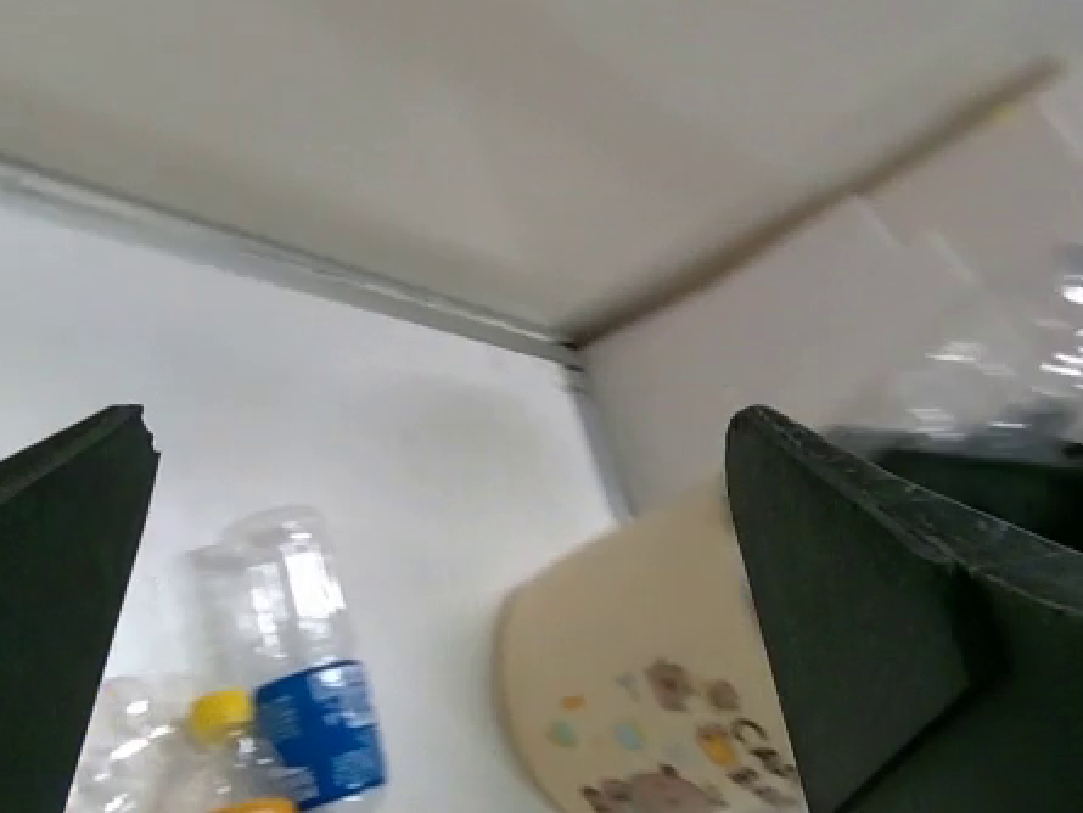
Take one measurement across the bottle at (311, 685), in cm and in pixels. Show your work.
Real size ≈ 6.0 cm
Edges: (257, 696), (365, 675)
Apparent size = sqrt((365 - 257)^2 + (696 - 675)^2) = 110 px
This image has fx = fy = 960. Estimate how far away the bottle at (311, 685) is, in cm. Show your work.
Depth = focal length * real size / apparent size = 960 * 6.0 / 110 = 52.4 cm
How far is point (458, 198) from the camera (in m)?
0.806
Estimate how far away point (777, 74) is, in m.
0.782
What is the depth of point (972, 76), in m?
0.867
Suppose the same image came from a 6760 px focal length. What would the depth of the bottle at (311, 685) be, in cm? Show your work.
Depth = focal length * real size / apparent size = 6760 * 6.0 / 110 = 368.7 cm
